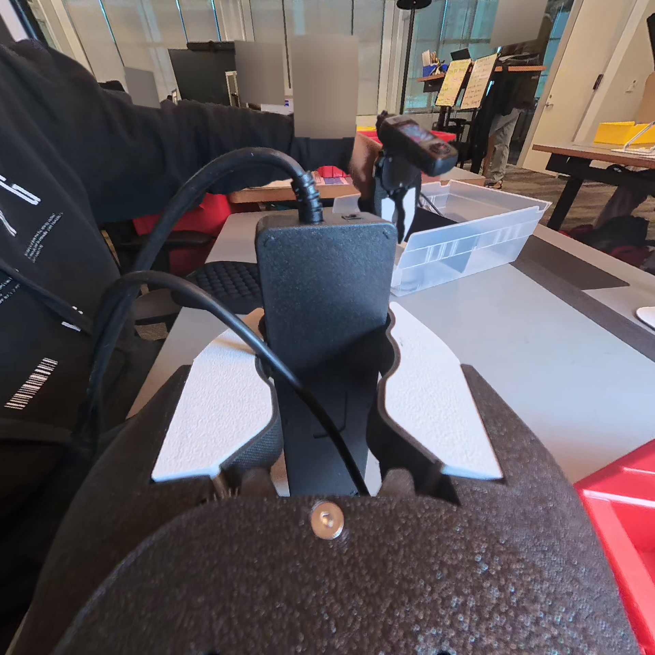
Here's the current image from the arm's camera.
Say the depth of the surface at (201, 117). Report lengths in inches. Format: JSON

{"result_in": 15.0}

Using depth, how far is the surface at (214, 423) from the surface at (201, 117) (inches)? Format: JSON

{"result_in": 18.3}

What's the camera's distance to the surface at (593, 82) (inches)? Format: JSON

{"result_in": 144.6}

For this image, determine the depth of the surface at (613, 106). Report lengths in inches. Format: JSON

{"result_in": 140.0}

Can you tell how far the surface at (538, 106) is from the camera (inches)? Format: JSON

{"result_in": 175.8}

